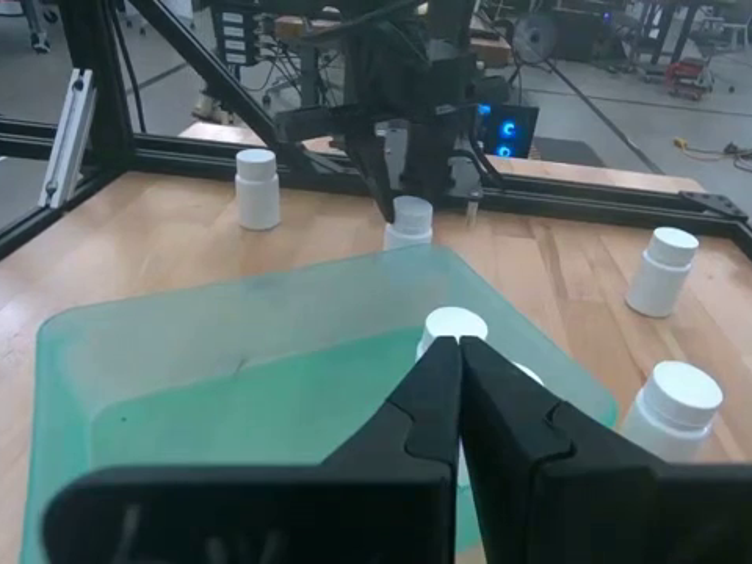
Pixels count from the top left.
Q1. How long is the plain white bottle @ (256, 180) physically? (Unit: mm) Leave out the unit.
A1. 77

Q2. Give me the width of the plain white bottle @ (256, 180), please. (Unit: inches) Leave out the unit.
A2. 1.5

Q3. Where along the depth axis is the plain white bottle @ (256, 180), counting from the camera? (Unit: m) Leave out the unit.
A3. 0.476

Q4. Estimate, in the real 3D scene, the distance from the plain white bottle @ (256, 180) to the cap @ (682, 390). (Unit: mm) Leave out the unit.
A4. 386

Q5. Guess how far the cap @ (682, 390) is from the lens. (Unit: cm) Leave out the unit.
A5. 27.0

